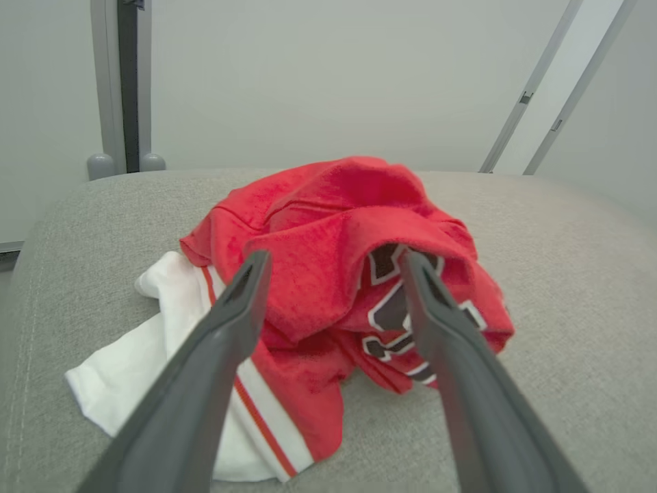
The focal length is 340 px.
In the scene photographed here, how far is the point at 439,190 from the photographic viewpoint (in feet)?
1.51

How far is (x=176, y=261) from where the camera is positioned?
209mm

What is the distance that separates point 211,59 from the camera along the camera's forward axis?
0.55 m

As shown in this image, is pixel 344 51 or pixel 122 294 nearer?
pixel 122 294

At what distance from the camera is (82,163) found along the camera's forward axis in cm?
54.7

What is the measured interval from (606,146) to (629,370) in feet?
3.13

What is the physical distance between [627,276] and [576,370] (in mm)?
244

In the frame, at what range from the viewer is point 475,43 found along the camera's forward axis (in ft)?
2.61

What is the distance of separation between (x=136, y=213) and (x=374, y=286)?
0.24m

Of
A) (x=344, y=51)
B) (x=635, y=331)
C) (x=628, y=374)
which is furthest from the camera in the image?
(x=344, y=51)

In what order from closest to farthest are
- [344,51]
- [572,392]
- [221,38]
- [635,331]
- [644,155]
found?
1. [572,392]
2. [635,331]
3. [221,38]
4. [344,51]
5. [644,155]

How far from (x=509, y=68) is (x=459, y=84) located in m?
0.19

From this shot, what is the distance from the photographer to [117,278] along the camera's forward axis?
224 mm

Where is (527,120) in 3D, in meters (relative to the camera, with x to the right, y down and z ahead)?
(0.663, -0.420, 1.078)

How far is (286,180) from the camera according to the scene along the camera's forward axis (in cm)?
20.7

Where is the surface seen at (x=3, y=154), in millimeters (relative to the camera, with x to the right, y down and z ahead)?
(-480, -136, 484)

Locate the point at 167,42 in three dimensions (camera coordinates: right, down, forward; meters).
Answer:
(-0.247, -0.311, 0.505)

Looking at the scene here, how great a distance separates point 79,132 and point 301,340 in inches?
22.46

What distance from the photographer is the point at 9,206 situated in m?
0.53

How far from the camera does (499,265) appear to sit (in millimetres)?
316

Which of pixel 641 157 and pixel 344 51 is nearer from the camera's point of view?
pixel 344 51

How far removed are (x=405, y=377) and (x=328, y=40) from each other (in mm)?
648

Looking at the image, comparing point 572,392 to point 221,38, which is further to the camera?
point 221,38
